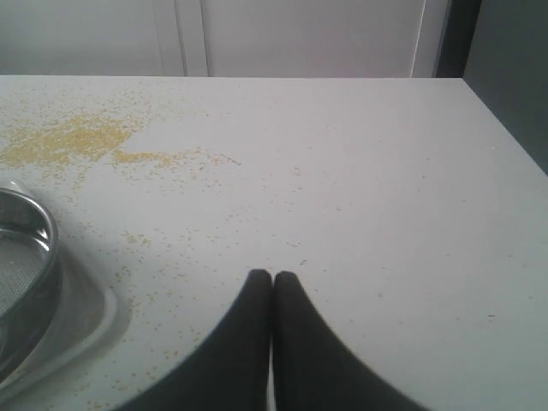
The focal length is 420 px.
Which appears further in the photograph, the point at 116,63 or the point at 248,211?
the point at 116,63

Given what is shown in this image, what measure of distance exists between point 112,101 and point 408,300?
0.512 metres

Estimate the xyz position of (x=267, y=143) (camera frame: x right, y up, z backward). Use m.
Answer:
(-0.007, 0.055, -0.520)

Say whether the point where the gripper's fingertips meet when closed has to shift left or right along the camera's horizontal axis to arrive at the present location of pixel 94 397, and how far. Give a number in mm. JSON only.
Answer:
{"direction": "left", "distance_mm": 111}

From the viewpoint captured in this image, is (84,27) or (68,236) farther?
(84,27)

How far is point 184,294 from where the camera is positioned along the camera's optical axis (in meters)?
0.329

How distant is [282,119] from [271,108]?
39 mm

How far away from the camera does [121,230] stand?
15.47 inches

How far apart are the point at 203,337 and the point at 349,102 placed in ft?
1.374

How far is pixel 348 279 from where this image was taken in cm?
33.8

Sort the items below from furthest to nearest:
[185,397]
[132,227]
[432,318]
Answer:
[132,227]
[432,318]
[185,397]

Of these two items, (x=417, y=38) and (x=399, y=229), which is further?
(x=417, y=38)

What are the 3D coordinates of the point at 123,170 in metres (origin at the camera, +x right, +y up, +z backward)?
(-0.168, 0.019, -0.477)

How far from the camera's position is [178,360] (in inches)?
11.19

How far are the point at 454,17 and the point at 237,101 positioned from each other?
0.464 meters

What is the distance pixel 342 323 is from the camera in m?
0.305

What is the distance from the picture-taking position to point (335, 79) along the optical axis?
2.245 feet

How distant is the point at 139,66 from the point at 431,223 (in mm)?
692

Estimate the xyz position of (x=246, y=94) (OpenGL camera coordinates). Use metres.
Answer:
(-0.041, 0.142, -0.643)

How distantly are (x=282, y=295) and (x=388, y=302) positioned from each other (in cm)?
24.3

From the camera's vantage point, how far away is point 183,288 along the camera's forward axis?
33.5 centimetres

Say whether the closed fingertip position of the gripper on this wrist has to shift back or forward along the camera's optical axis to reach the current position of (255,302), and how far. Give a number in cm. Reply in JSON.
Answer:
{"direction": "back", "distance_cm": 2.5}

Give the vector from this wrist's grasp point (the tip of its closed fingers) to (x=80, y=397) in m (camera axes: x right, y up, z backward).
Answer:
(-0.120, -0.099, -0.146)

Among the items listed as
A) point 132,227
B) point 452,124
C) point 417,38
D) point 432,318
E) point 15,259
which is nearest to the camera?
point 432,318

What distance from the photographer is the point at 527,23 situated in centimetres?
50.1

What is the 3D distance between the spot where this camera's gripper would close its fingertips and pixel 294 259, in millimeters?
240

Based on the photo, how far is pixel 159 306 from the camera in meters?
0.322
